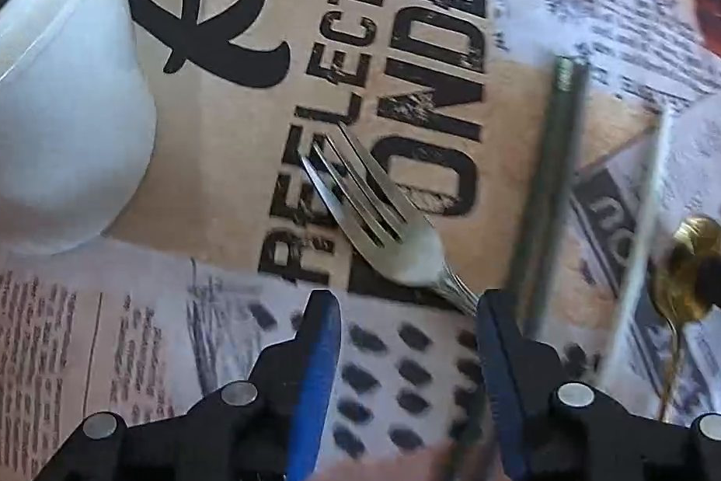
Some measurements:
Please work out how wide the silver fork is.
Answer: ~2.5 centimetres
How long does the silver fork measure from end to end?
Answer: ~7.3 centimetres
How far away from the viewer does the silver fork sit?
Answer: ~15.6 centimetres
